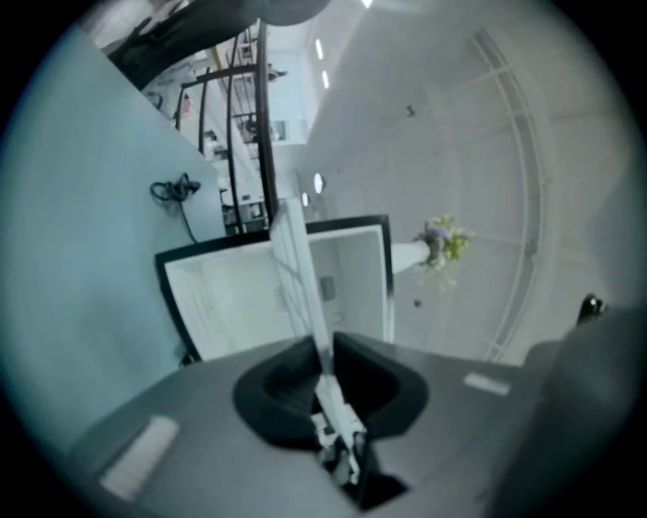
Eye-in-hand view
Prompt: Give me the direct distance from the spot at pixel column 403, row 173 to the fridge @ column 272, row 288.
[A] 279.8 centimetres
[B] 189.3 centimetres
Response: [A] 279.8 centimetres

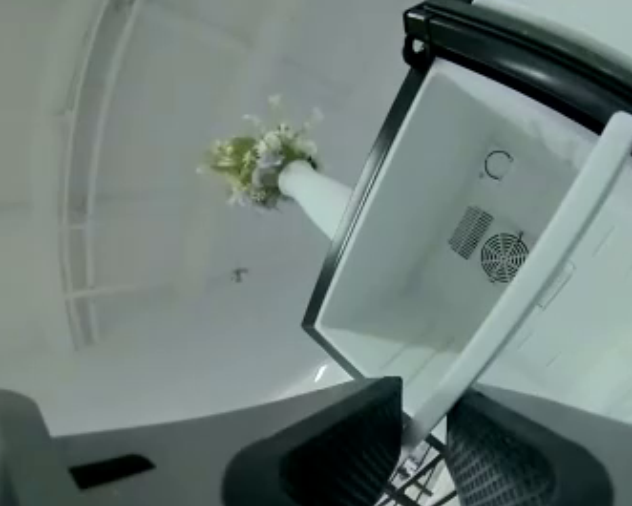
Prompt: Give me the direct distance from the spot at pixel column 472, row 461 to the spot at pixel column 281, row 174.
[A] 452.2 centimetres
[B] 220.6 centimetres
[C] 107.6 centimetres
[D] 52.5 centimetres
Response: [D] 52.5 centimetres

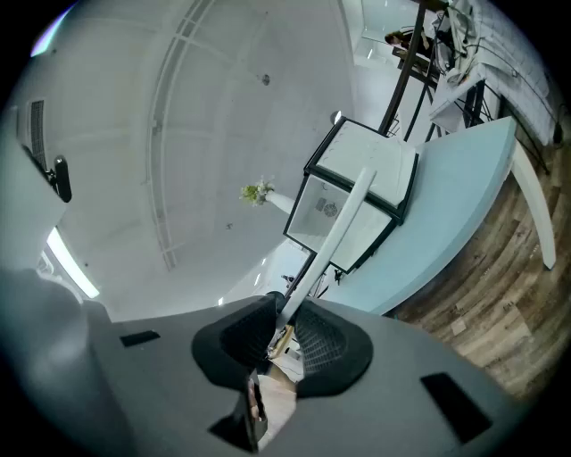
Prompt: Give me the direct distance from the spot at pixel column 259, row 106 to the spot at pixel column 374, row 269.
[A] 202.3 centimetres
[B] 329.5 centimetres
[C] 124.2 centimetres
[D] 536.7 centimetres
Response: [B] 329.5 centimetres

